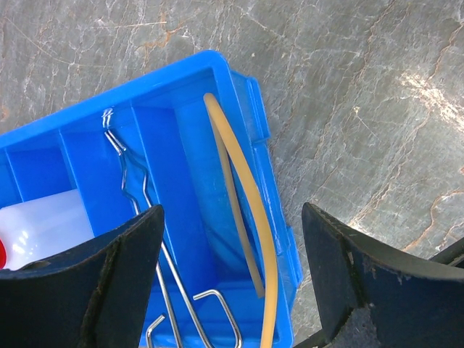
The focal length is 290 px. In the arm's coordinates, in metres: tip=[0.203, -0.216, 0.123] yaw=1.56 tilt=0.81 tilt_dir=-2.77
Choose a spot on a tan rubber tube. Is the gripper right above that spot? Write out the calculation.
Tan rubber tube: pixel (237, 157)
Where the gripper would land: (243, 203)
Offset right in the image ≈ -0.002 m
Offset up in the image ≈ 0.026 m
Image right, in the arm's axes = (cos(yaw), sin(yaw)) = (cos(1.56), sin(1.56)) = (0.011, 1.000)
Image up, in the arm's axes = (-sin(yaw), cos(yaw)) = (-1.000, 0.011)
Move = offset right · image right + offset up · image up = -0.002 · (0.011, 1.000) + 0.026 · (-1.000, 0.011) = (-0.026, -0.002) m
Goal = tip + move = (0.203, -0.216) + (-0.026, -0.002) = (0.177, -0.218) m
Length of the move = √((-0.026)² + (-0.002)²) = 0.026 m
Lined up (within 0.02 m)? 0.026 ≥ 0.02, so no
